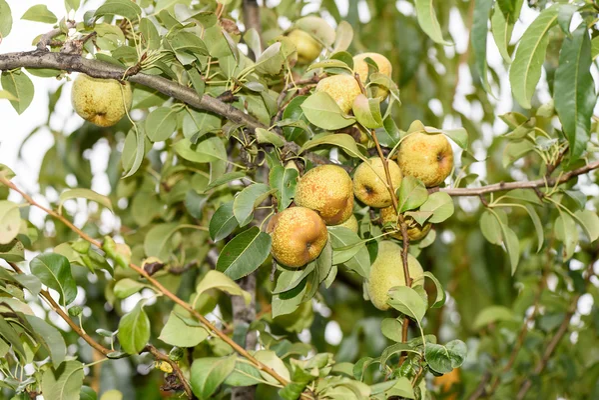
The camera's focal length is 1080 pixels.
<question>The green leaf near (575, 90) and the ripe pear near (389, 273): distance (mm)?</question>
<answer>253 mm.</answer>
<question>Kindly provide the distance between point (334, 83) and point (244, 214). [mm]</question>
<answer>174 mm.</answer>
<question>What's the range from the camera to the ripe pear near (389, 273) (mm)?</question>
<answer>1005 mm.</answer>
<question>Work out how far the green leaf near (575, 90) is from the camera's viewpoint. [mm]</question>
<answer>859 mm.</answer>
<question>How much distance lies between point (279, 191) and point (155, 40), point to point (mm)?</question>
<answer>171 mm.</answer>
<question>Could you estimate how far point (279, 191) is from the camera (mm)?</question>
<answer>942 mm.</answer>
